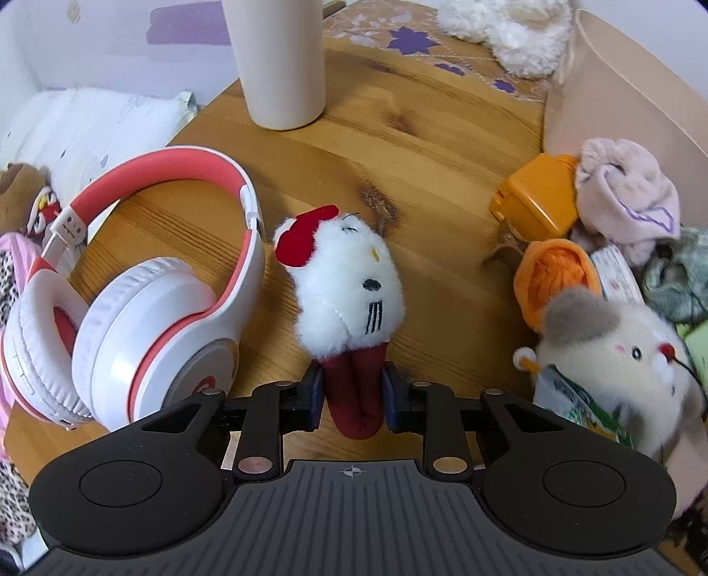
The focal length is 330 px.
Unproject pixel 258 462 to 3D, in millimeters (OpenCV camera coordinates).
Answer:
(-20, 36, 63)

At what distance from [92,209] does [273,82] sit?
0.170 metres

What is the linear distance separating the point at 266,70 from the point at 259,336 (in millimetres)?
176

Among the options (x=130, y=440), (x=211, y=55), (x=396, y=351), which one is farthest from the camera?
(x=211, y=55)

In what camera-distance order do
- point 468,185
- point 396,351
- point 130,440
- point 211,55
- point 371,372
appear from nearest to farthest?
1. point 130,440
2. point 371,372
3. point 396,351
4. point 468,185
5. point 211,55

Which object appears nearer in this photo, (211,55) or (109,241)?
(109,241)

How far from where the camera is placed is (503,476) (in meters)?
0.055

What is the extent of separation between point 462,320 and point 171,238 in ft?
0.658

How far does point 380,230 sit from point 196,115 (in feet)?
0.694

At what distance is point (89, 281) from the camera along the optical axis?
19.6 cm

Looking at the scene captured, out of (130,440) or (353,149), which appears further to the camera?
(353,149)

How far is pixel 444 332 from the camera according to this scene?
18.1 centimetres

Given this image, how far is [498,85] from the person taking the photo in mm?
274

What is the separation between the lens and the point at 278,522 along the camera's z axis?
45 mm

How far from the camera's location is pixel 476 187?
222mm

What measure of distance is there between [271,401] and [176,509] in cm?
4.8

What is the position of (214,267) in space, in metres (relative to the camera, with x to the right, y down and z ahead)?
(-0.088, -0.017, 0.202)

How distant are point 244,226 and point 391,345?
124mm

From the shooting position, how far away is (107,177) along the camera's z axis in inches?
7.58

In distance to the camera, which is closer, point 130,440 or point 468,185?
point 130,440

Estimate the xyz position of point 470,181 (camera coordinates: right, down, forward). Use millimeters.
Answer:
(88, -82, 224)

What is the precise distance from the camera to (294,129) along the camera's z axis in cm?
24.5

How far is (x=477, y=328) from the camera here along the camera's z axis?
18.3 cm
